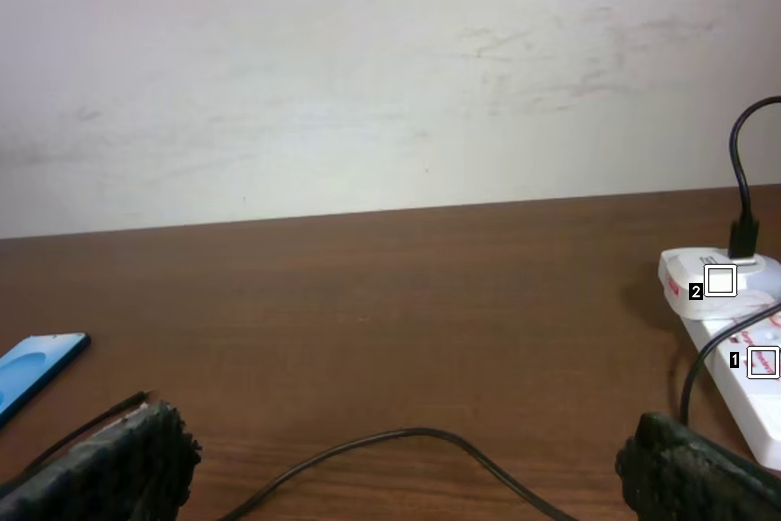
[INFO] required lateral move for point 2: right
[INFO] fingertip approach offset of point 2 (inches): 8.4
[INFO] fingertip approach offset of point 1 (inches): 6.5
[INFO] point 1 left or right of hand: right
